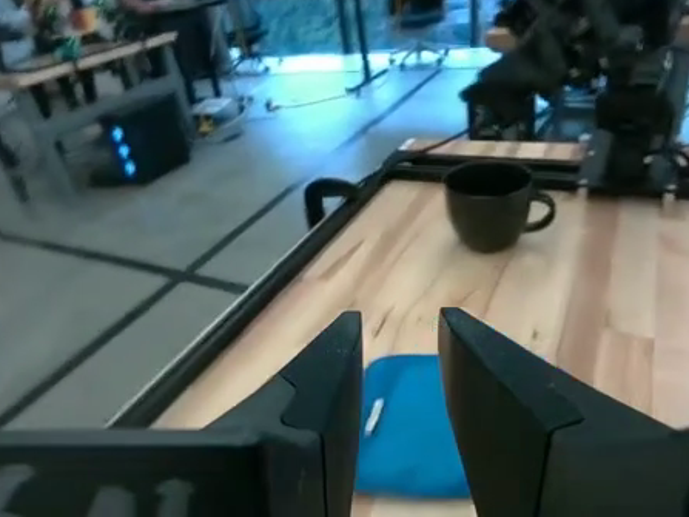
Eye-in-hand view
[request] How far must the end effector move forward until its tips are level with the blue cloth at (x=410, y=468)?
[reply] approx. 0.200 m
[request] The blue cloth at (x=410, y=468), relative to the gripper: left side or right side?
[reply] right
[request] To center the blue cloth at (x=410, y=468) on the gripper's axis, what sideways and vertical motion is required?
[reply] 0.034 m right, then 0.233 m down
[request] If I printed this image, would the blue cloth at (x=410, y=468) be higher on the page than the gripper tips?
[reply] no
